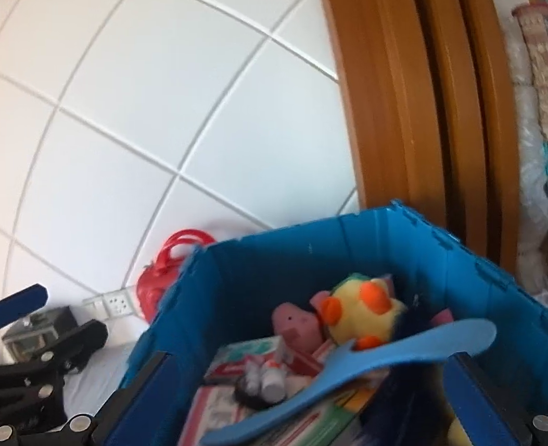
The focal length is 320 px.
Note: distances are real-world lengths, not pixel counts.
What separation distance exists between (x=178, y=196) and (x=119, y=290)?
32.2cm

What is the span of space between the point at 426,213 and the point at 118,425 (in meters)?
0.77

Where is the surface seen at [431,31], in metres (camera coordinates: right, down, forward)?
(0.357, -0.480, 0.610)

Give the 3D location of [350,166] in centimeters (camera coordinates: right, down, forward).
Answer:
(19.7, -14.9, 82.1)

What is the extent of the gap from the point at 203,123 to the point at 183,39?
0.765 feet

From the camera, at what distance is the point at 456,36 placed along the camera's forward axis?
1.959ft

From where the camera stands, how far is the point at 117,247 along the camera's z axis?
2.652 ft

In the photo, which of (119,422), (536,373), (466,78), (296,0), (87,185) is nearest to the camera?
(119,422)

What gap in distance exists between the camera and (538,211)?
2.293 ft

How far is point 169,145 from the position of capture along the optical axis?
2.504 ft

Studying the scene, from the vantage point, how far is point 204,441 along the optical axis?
0.751ft

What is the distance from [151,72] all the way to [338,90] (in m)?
0.47

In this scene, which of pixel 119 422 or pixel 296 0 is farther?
pixel 296 0

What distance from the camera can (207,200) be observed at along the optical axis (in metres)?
0.81

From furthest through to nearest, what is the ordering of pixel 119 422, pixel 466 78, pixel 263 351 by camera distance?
1. pixel 466 78
2. pixel 263 351
3. pixel 119 422

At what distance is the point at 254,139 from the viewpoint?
2.567 feet

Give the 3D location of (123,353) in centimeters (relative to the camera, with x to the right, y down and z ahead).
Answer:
(-45.8, 36.8, 82.4)

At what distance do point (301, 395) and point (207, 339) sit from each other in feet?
0.78

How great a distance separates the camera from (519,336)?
21.7cm

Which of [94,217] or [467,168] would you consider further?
[94,217]

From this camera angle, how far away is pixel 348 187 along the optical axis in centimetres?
83.5

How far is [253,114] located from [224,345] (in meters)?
0.54

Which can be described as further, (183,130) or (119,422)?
(183,130)
